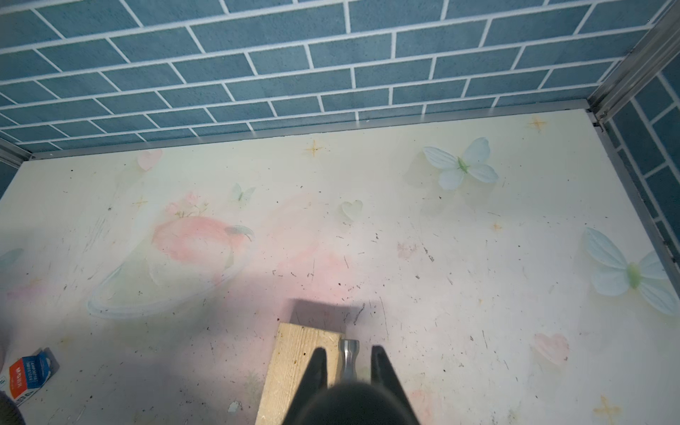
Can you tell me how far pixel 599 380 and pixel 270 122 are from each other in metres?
0.597

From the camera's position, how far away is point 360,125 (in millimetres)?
456

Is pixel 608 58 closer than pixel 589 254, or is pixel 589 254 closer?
pixel 589 254

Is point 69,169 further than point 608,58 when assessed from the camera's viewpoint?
Yes

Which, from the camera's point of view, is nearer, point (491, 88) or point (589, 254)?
point (589, 254)

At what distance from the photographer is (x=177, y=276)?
373mm

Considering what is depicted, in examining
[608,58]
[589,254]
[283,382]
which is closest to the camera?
[283,382]

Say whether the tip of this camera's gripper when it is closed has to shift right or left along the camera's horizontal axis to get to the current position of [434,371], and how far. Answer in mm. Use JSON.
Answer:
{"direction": "right", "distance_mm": 109}

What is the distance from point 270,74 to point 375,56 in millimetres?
171

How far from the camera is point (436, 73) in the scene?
39.0cm

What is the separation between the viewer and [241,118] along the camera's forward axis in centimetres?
47.1

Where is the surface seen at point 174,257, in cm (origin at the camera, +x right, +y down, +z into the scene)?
(-27.5, 5.6, 38.7)

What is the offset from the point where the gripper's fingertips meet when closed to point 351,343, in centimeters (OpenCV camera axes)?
(0.4, 1.2, 3.5)

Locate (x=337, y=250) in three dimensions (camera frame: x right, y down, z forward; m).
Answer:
(-0.009, 0.042, 0.359)

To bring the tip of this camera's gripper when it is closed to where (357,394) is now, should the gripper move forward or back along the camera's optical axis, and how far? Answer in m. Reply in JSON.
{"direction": "back", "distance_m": 0.026}

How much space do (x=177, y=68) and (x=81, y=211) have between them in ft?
1.033

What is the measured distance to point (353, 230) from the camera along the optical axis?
1.208 ft

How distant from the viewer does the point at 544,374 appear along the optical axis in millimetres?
274

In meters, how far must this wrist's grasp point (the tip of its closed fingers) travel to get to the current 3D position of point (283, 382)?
0.220

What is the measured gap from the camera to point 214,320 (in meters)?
0.341

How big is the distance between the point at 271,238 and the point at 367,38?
1.022ft

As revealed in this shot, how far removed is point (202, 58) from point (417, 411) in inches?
21.23

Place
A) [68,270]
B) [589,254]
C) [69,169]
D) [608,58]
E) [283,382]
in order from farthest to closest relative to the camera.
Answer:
1. [69,169]
2. [68,270]
3. [608,58]
4. [589,254]
5. [283,382]

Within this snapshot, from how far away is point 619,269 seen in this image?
30.7 cm

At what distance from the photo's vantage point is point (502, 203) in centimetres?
35.7

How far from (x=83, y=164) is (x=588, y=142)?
3.074 ft

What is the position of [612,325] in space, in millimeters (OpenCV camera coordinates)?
(322, 117, 285)
